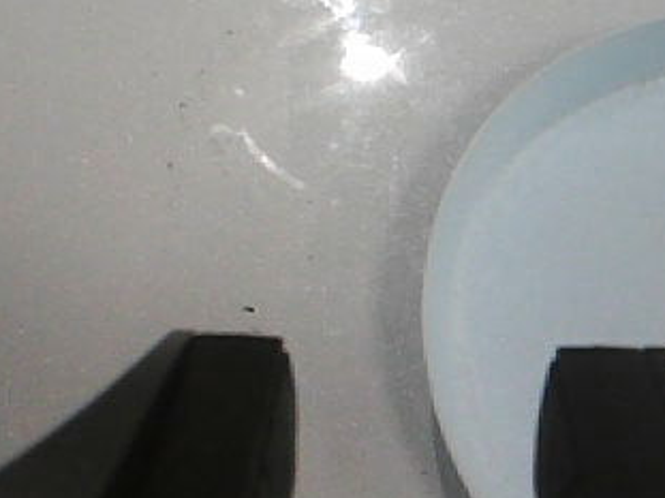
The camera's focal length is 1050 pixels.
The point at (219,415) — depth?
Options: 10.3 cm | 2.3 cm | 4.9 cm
10.3 cm
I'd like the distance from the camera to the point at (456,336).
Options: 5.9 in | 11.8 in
11.8 in
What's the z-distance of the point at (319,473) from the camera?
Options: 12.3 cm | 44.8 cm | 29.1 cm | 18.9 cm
29.1 cm
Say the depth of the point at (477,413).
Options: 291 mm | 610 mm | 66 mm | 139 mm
291 mm
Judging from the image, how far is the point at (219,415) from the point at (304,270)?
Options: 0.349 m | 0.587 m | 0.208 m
0.208 m
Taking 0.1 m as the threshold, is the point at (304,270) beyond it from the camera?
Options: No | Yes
Yes
